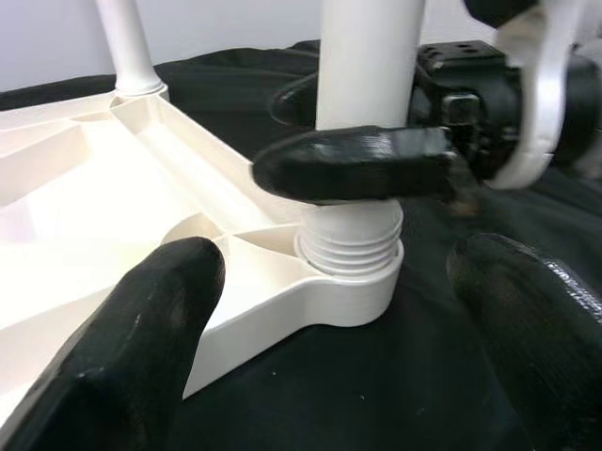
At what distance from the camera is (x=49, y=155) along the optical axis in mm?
293

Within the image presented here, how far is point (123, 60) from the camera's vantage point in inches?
14.49

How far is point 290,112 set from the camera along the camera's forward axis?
19.2 cm

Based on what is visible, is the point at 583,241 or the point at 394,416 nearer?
the point at 394,416

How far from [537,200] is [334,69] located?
228 mm

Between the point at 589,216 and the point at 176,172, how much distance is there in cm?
30.7

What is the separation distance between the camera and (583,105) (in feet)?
0.449

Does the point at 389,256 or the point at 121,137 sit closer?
the point at 389,256

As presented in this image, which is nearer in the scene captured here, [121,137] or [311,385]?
[311,385]

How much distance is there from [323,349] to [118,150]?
23.2cm

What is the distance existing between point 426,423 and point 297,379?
0.056 meters

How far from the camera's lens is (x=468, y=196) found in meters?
0.130

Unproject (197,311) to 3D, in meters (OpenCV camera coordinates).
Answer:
(-0.023, 0.018, 0.080)

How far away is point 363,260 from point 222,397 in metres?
0.086

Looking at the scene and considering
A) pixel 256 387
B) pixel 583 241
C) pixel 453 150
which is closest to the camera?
pixel 453 150

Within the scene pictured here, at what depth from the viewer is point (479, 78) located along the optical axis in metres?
0.136

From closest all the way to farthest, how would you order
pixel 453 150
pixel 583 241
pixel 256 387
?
1. pixel 453 150
2. pixel 256 387
3. pixel 583 241

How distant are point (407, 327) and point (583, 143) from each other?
0.358 feet

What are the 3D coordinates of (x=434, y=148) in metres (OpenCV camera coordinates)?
(0.041, -0.024, 0.122)

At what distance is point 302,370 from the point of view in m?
0.175

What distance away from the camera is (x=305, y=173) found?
130 millimetres

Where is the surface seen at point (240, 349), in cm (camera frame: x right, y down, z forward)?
(-2.9, 5.4, 16.7)

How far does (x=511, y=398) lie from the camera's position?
7.4 centimetres
